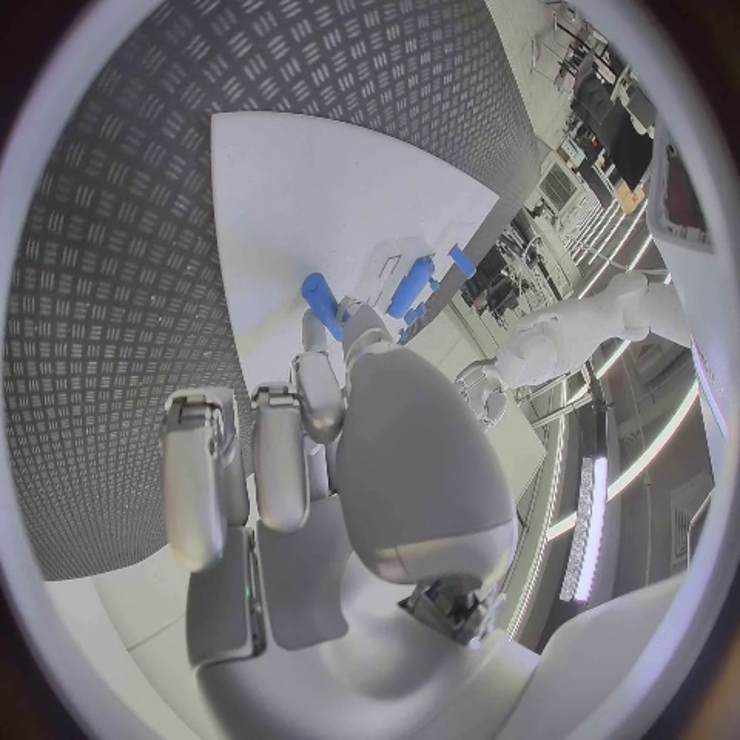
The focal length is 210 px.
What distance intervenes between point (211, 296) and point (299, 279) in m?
0.054

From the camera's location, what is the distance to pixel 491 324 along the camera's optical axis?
213.3 cm

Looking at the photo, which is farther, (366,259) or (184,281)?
(366,259)

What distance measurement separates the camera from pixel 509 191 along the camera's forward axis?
27.6cm

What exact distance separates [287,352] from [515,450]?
1469 millimetres

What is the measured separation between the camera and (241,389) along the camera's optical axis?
0.543 ft

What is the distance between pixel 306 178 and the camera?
0.249ft

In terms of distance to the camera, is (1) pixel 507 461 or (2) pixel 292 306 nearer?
(2) pixel 292 306

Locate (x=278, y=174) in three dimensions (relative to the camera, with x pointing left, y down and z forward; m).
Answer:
(0.035, -0.064, 0.067)

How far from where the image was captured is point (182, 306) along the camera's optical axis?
76 mm

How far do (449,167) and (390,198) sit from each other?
69 mm

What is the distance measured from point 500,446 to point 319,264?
1.401 metres

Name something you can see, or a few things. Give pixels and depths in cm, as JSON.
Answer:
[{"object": "board", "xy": [293, 187], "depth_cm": 7.6}]

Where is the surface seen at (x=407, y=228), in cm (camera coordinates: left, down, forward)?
(-4.0, -9.8, 16.1)

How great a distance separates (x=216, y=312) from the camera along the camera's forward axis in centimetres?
9.6

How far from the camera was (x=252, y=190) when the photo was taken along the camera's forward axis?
64 mm

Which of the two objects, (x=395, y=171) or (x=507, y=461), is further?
(x=507, y=461)

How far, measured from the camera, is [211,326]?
0.325 feet
